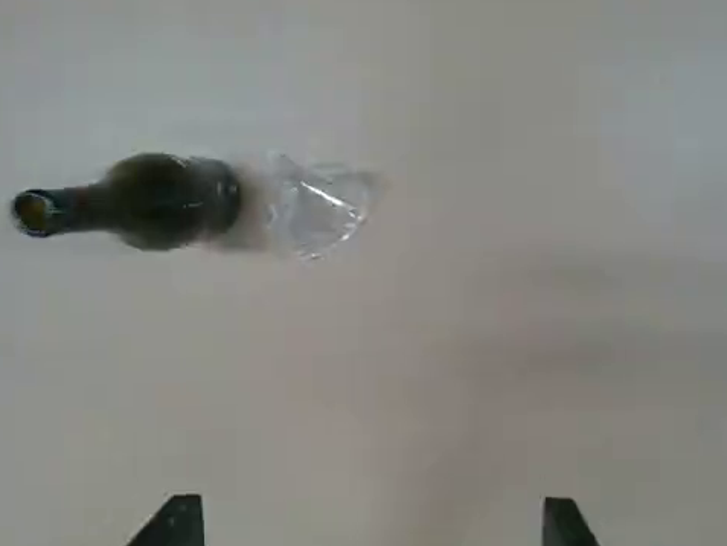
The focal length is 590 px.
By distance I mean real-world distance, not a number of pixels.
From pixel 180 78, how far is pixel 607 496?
66.5 cm

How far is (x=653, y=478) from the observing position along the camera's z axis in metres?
0.657

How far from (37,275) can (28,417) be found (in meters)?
0.171

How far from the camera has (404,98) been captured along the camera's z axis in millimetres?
617

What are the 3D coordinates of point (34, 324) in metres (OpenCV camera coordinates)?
(-0.370, 0.059, 0.689)

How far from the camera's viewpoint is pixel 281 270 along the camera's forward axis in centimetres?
65.6

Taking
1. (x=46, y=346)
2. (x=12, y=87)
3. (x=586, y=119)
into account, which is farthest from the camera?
(x=46, y=346)

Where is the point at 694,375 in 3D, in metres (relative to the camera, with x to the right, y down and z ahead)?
(0.375, 0.116, 0.635)

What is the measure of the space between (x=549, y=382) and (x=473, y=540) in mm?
220

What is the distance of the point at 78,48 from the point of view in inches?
25.09

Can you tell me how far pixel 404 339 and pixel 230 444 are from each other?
0.790 feet

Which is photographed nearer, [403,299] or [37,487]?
[403,299]

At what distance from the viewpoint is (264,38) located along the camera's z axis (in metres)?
0.620

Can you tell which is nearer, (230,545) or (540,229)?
(540,229)

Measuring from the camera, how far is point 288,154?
636 millimetres

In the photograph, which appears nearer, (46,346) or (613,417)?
(613,417)

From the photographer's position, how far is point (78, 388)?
69.7 cm

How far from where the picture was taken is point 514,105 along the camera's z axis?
0.609m

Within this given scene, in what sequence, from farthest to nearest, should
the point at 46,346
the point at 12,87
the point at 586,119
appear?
the point at 46,346 → the point at 12,87 → the point at 586,119

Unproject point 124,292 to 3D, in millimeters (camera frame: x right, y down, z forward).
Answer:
(-264, 22, 674)

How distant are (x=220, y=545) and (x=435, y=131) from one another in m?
0.550

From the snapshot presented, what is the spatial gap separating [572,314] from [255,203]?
0.365m

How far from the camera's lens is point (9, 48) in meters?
0.643
